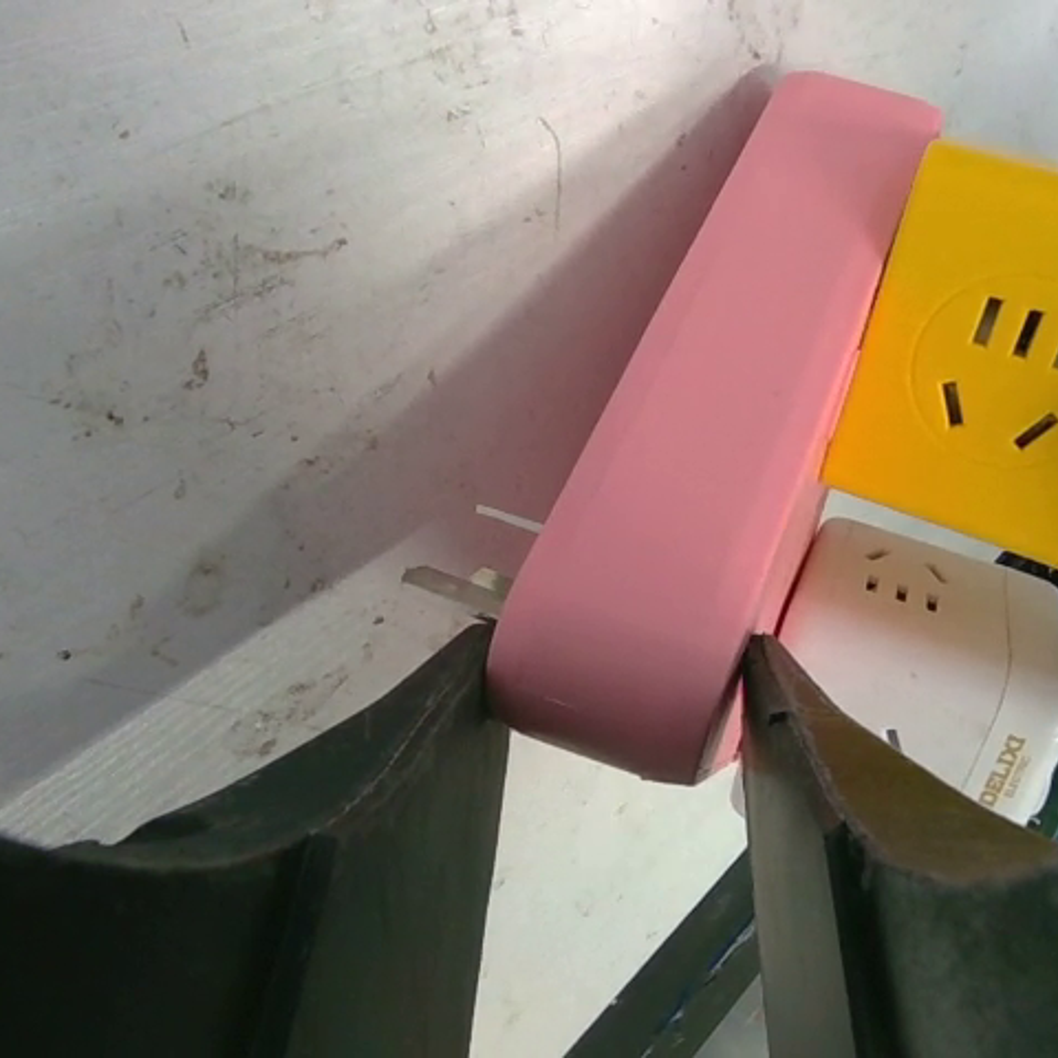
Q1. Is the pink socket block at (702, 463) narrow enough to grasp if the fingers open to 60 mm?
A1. Yes.

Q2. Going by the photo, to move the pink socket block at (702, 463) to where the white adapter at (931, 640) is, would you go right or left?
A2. Right.

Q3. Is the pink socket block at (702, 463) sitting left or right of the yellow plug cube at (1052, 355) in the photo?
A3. Left.

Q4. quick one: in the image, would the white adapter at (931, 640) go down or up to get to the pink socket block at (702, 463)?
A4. Up.

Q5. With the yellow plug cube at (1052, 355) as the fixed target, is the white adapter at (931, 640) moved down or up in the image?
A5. Up.

